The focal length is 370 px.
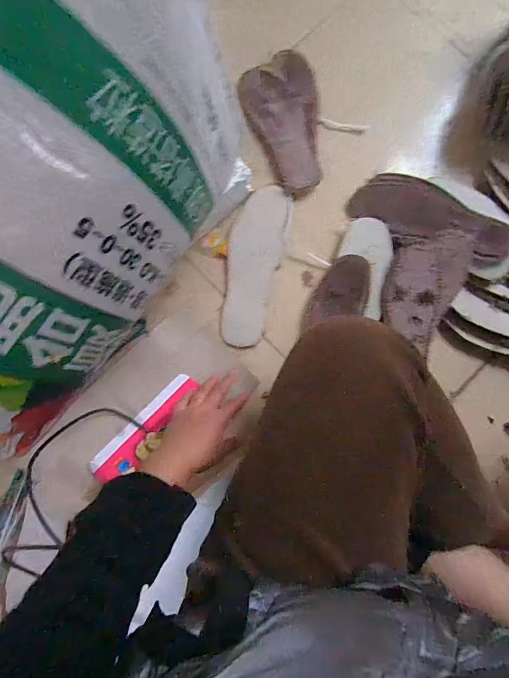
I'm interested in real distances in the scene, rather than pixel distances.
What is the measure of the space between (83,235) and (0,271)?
6.7 centimetres

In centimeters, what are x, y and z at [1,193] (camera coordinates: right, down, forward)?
(-18.2, -10.4, 26.6)

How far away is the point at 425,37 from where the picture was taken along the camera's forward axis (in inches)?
26.36

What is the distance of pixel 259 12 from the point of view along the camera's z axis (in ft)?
2.347

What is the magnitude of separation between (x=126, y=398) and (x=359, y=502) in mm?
371

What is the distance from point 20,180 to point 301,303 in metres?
0.410

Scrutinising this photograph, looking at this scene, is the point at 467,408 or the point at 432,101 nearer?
the point at 467,408

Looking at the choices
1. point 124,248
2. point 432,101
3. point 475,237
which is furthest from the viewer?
point 432,101

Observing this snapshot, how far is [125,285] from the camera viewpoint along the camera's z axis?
364mm

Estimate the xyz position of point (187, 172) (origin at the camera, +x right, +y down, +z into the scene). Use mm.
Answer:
(-65, -162, 361)

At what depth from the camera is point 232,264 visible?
60.2 cm

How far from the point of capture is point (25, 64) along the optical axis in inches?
9.98

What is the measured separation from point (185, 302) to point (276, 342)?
16.1 cm

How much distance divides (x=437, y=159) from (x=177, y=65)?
1.682 feet

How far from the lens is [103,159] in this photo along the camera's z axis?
0.290 metres

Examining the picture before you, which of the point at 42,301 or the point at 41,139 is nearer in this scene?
the point at 41,139

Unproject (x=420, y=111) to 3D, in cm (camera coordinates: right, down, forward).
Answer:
(29.4, -40.4, 65.7)

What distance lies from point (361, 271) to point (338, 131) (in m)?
0.256

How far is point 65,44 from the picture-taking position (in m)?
0.255

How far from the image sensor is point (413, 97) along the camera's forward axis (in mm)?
665

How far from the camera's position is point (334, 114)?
0.715 meters

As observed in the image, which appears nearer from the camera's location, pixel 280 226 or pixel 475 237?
pixel 475 237

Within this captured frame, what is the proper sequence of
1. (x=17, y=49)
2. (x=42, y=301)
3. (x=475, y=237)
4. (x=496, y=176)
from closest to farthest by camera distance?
(x=17, y=49) → (x=42, y=301) → (x=475, y=237) → (x=496, y=176)
